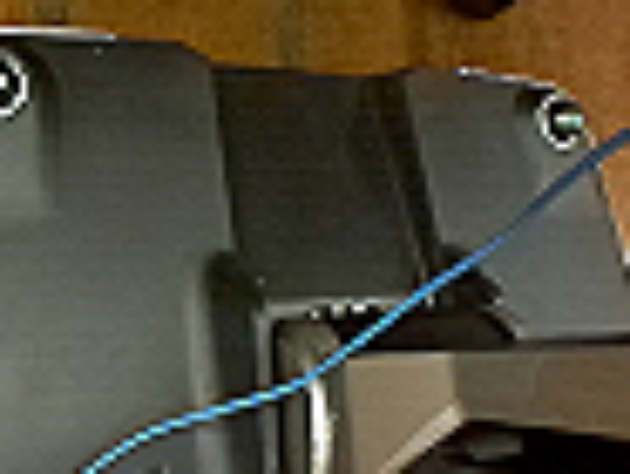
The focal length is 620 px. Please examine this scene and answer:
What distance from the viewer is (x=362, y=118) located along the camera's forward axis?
0.610 m

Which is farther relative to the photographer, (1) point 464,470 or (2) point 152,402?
(2) point 152,402

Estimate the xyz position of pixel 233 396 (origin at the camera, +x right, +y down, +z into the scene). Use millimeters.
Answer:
(-54, 104, 399)

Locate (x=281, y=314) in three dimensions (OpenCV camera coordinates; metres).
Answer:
(-0.026, 0.059, 0.464)

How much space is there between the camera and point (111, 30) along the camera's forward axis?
0.771 m

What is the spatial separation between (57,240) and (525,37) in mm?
939

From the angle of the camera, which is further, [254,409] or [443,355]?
[254,409]

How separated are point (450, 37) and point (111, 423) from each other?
85.3 cm

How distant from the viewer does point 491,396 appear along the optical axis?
27.6 centimetres

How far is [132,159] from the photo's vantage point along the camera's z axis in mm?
449

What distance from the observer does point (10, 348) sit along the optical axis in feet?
1.240

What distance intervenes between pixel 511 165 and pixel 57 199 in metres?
0.424

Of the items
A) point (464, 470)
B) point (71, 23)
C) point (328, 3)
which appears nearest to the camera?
point (464, 470)

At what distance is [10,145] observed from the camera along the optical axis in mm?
418

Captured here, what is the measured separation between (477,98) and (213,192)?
309 mm

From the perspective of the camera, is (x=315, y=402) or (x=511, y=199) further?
(x=511, y=199)

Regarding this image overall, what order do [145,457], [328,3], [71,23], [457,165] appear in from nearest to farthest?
1. [145,457]
2. [457,165]
3. [71,23]
4. [328,3]

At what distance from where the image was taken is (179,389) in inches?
15.92

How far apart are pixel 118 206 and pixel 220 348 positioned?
127 mm

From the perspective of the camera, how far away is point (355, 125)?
1.988 feet

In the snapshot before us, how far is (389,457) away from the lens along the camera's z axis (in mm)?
339

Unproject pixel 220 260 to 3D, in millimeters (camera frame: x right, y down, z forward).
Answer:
(-70, 17, 446)

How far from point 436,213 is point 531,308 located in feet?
0.401
